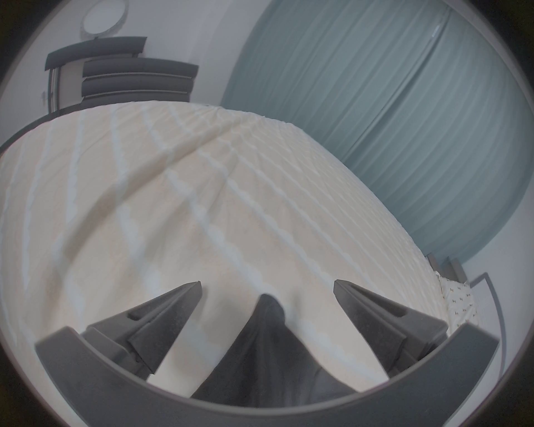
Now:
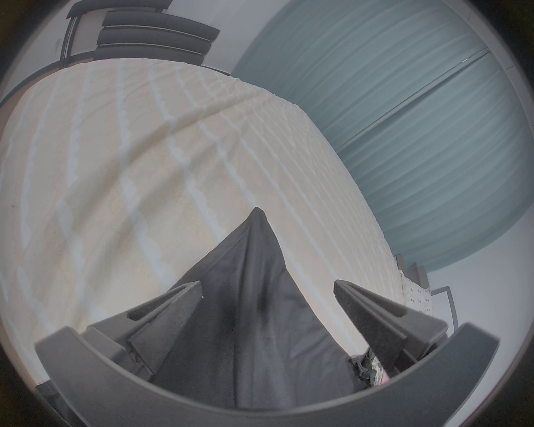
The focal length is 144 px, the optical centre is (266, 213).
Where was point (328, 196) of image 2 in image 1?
[353, 222]
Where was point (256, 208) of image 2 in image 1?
[262, 295]
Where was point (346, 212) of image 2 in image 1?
[375, 234]
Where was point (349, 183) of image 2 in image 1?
[366, 194]
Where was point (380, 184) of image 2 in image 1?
[395, 185]
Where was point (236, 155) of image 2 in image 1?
[222, 208]
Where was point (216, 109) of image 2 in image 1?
[191, 147]
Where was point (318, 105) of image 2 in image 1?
[312, 118]
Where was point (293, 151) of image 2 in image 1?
[300, 178]
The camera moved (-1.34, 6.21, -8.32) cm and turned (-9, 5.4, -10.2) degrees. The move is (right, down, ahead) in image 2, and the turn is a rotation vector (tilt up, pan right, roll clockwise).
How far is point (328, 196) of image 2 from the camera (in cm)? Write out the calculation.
In image 1: (353, 222)
Lens distortion: too large to triangulate
Estimated depth ≈ 44.9 cm
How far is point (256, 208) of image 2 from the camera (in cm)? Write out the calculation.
In image 1: (262, 295)
Lens distortion: too large to triangulate
Estimated depth ≈ 21.9 cm
